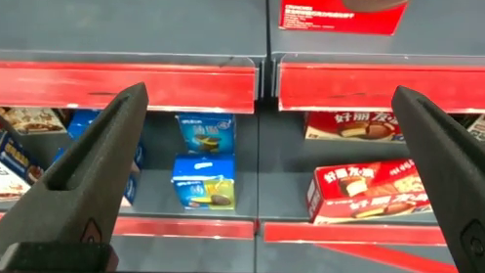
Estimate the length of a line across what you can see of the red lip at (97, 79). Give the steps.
True size ≈ 3.9 cm
Endpoints: (97, 63), (97, 108)
Size in pixels = 108 - 63 = 45 px
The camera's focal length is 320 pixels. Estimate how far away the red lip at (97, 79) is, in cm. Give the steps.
Depth = focal length · true size / size in pixels = 320 · 3.9 / 45 = 27.7 cm
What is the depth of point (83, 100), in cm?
26.6
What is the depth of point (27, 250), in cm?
6.1
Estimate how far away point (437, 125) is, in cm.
10.0
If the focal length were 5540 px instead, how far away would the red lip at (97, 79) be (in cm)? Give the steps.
Depth = focal length · true size / size in pixels = 5540 · 3.9 / 45 = 480.1 cm
